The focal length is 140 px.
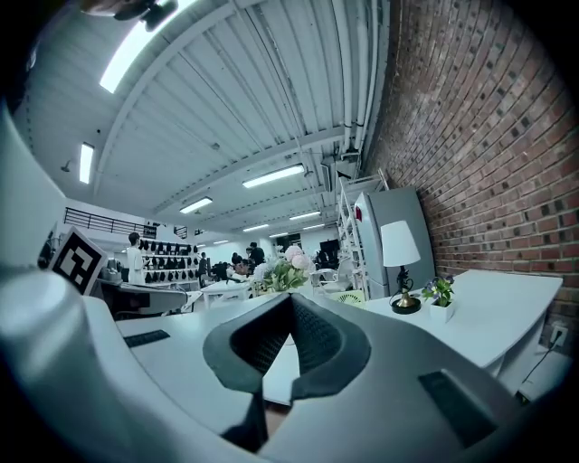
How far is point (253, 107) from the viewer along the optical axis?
1.381 m

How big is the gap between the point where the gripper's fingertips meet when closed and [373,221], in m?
1.232

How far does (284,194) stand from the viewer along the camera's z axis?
397.7 centimetres

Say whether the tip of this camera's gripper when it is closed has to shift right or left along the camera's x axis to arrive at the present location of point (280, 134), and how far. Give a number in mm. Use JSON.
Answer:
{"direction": "left", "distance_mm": 162}

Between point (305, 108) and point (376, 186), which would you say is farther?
point (376, 186)

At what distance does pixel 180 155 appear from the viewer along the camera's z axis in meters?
1.842

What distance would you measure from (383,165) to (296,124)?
1375 millimetres

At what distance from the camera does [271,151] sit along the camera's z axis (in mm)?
2118

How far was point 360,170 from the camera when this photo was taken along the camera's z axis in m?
2.468

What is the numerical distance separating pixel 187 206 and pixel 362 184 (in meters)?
3.746

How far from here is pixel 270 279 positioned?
46.4cm

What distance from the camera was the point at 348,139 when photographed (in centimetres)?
163.3

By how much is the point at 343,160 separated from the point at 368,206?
1.466 m

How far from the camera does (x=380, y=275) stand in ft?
3.394

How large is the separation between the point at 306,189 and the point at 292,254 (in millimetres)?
3575

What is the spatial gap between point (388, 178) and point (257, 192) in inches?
119.70

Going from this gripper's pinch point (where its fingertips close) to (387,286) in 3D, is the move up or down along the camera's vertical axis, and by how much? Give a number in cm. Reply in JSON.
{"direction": "down", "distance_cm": 43.6}

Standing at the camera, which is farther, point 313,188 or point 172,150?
point 313,188

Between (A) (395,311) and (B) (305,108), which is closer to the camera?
(A) (395,311)

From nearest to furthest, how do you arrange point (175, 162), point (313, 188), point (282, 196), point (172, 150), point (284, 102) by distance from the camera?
point (284, 102) < point (172, 150) < point (175, 162) < point (313, 188) < point (282, 196)

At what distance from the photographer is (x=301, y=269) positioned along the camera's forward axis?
1.524ft

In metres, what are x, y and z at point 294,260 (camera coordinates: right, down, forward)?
(0.013, 0.110, 0.463)

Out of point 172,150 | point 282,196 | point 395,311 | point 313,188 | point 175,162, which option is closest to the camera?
point 395,311

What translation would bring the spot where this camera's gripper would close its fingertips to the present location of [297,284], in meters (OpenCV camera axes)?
(0.030, 0.144, 0.359)

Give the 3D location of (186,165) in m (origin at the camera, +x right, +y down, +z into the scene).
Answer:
(-1.983, -1.202, 2.114)

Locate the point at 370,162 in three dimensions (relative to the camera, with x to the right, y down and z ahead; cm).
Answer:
(131.7, -110.2, 195.4)

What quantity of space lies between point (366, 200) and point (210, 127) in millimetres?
2210
